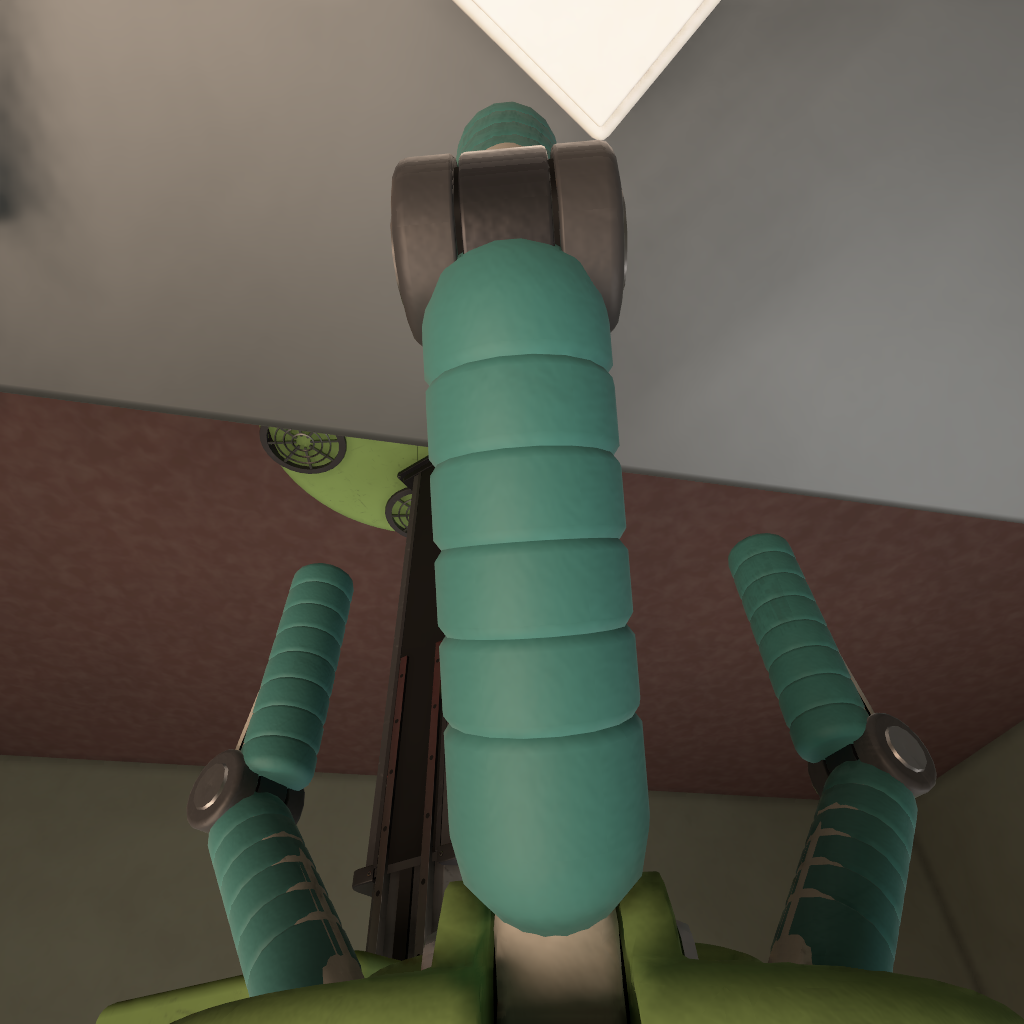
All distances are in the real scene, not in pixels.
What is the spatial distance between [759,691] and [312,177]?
2.149 m

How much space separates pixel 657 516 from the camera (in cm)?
154.8

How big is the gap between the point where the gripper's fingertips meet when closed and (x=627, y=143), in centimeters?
25.4

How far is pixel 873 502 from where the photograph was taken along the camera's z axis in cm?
49.3

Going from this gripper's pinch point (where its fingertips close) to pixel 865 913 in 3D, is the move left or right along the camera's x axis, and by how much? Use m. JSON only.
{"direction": "right", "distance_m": 0.043}

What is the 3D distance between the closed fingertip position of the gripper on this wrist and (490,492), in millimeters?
92

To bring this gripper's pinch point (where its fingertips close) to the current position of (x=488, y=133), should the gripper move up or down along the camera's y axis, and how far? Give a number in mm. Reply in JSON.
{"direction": "up", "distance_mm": 35}

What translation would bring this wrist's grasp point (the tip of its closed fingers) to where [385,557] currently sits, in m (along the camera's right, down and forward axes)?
(-0.318, 0.122, 1.494)

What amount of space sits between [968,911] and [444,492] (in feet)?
10.781

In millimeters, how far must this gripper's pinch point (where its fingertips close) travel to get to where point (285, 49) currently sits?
267

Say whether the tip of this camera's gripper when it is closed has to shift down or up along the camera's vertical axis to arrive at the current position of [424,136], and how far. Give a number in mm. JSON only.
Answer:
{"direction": "up", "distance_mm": 169}

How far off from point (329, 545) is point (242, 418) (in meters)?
1.206

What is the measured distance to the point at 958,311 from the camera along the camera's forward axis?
382 mm

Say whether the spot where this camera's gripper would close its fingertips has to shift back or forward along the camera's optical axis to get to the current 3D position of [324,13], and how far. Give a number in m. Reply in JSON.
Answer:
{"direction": "forward", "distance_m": 0.145}

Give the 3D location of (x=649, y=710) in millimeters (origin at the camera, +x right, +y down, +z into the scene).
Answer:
(461, 665, 2195)

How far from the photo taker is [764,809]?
2687 millimetres

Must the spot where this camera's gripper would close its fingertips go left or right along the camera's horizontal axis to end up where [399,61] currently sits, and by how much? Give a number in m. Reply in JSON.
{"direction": "left", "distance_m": 0.054}

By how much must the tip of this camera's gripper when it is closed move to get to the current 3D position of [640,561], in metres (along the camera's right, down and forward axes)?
(0.322, 0.134, 1.528)

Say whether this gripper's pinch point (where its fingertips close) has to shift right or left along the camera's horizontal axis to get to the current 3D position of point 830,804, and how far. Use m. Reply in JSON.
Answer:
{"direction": "right", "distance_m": 0.047}

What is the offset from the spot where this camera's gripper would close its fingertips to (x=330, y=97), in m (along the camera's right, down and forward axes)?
(-0.087, -0.180, 0.167)
